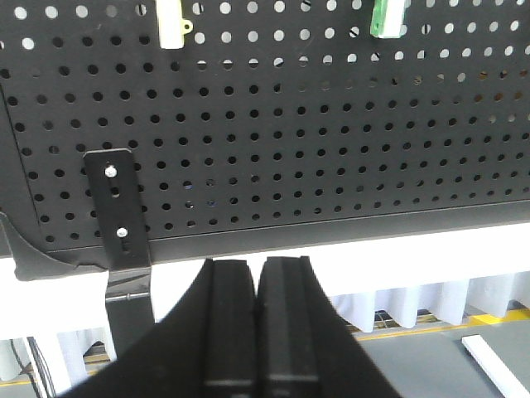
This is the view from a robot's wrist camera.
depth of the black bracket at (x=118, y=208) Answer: 28.0 cm
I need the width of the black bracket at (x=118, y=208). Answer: 3.1 cm
